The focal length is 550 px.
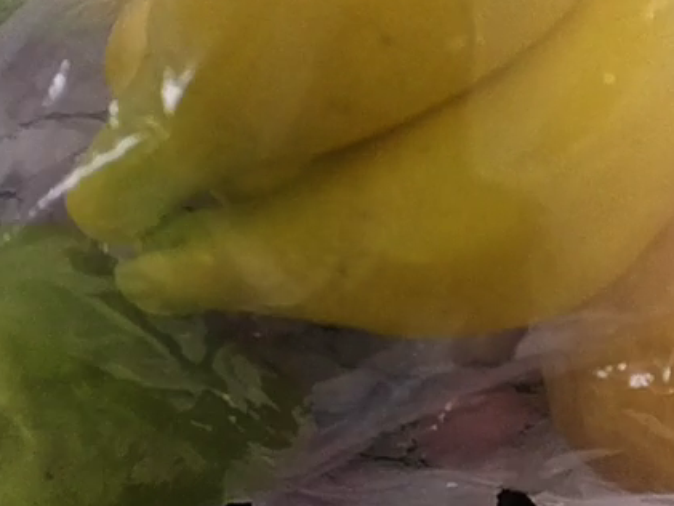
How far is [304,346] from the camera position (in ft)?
0.404

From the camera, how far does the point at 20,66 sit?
0.135 m

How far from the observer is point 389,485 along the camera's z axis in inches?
4.85

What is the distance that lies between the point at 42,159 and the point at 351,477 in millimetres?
113

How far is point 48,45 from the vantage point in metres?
0.136

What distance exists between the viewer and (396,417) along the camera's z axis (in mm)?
125

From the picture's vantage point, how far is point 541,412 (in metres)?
0.126

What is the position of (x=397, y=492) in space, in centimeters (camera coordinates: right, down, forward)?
(1.4, 5.7, 12.3)

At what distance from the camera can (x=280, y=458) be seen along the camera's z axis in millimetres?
119

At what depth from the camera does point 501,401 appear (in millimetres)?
126

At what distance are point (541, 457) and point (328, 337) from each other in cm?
6.1

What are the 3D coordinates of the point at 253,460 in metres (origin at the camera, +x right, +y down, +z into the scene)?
(-0.018, 0.045, 0.114)

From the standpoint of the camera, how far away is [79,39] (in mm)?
136

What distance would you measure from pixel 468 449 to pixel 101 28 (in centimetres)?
14.7

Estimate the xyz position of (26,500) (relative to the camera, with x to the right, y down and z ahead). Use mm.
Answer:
(-54, 43, 79)

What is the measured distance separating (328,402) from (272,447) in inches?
0.65
